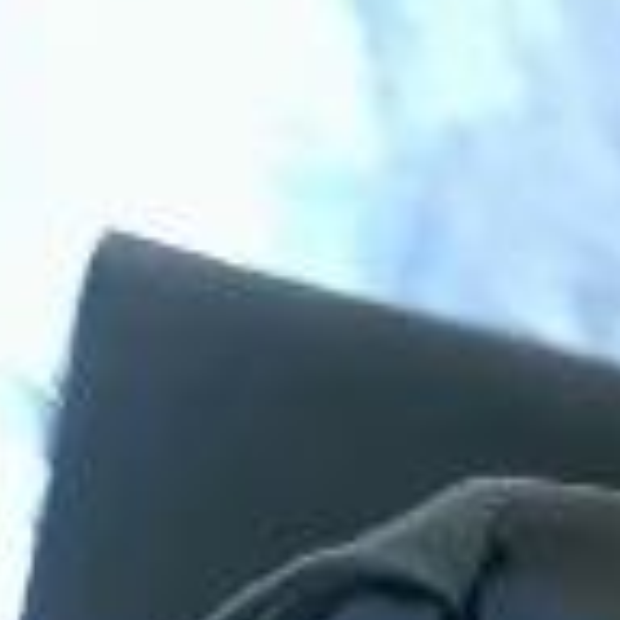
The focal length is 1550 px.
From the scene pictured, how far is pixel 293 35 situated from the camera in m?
0.383

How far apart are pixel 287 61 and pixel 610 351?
109 mm

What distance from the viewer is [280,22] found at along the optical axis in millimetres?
382

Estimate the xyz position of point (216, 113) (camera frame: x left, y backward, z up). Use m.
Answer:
(0.022, -0.366, 0.046)

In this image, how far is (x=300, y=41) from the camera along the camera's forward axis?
383 millimetres

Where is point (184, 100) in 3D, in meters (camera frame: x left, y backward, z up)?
(0.029, -0.364, 0.049)

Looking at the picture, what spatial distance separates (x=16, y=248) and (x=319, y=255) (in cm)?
7.1

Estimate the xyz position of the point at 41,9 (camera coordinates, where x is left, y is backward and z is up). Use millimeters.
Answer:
(60, -356, 68)

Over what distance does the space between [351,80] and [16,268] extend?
0.332 ft

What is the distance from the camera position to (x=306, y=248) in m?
0.364

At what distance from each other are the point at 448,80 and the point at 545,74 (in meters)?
0.031

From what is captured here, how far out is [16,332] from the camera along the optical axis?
0.328 m

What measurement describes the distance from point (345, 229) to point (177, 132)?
0.149 feet

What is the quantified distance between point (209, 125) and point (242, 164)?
0.038ft

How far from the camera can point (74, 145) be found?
34.8cm

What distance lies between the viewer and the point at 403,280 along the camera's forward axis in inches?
14.67

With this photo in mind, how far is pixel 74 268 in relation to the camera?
339mm

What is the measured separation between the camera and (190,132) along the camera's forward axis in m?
0.362
